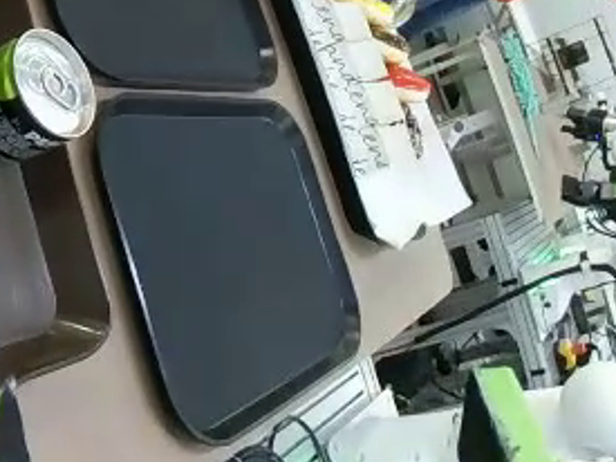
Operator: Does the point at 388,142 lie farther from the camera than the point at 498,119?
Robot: nope
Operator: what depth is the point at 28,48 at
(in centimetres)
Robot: 32 centimeters
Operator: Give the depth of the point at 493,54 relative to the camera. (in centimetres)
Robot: 258 centimeters
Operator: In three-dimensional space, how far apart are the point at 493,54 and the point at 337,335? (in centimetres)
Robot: 201 centimeters
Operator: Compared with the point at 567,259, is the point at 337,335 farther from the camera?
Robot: nope
